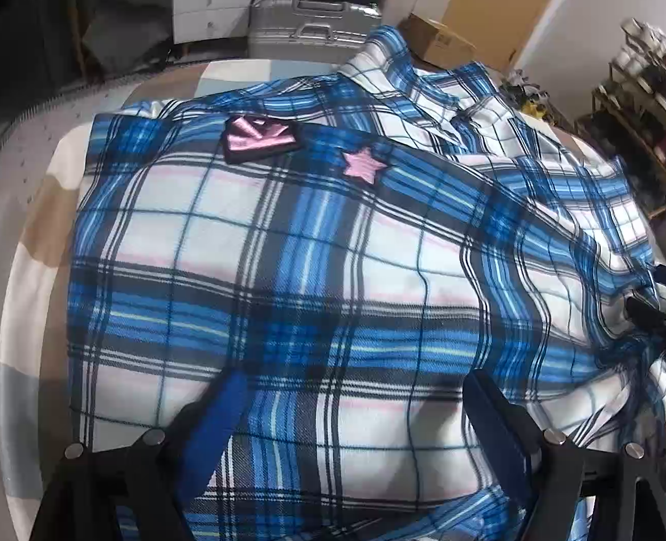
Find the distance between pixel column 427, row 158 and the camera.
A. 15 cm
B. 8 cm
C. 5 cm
A

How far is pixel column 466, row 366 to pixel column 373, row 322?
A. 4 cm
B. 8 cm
A

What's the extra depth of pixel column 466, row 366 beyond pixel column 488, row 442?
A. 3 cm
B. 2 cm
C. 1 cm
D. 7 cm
A

